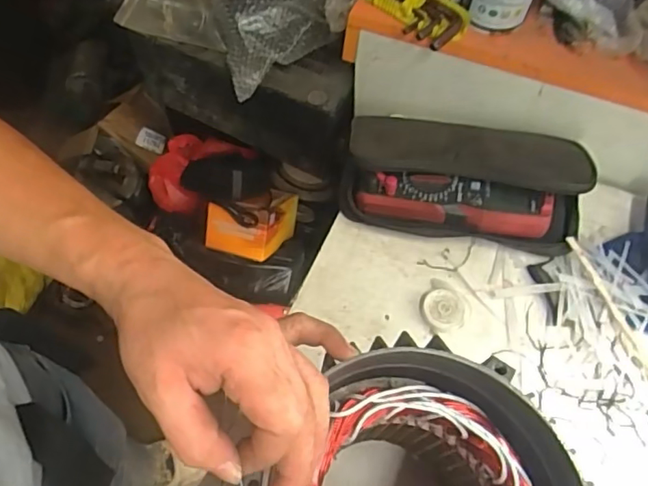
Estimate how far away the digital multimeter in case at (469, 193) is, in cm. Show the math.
Edge pixels: (348, 147), (596, 185)
True size ≈ 26.0 cm
Size in pixels = √((596 − 348)² + (185 − 147)²) = 251 px
Focal length ≈ 540 px
Depth = focal length × true size / size in pixels = 540 × 26.0 / 251 = 55.9 cm
